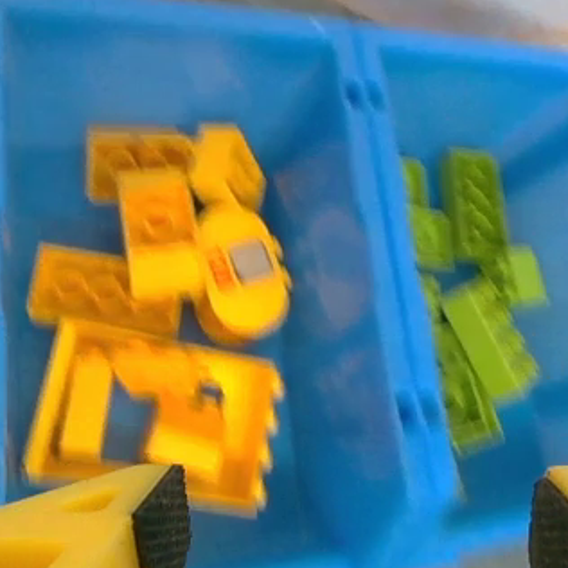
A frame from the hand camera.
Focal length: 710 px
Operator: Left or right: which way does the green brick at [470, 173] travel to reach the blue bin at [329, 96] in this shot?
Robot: Left
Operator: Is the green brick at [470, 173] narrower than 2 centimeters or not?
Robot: No
